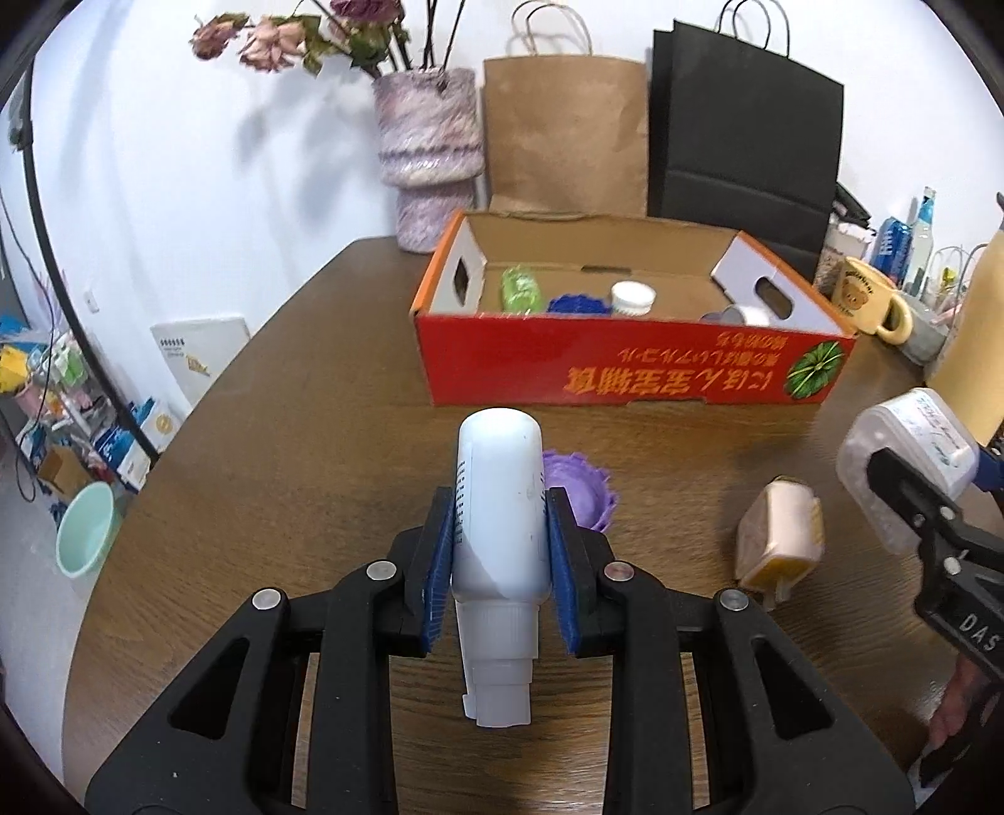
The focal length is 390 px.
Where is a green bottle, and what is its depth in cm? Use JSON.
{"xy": [521, 289], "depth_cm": 30.6}
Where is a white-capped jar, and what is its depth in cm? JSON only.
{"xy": [632, 298], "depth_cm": 33.0}
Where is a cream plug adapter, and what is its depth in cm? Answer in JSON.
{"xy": [782, 540], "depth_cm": 12.8}
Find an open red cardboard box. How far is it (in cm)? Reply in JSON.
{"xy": [628, 370], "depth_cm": 22.6}
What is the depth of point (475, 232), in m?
0.383
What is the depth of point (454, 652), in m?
0.139
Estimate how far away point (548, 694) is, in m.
0.123
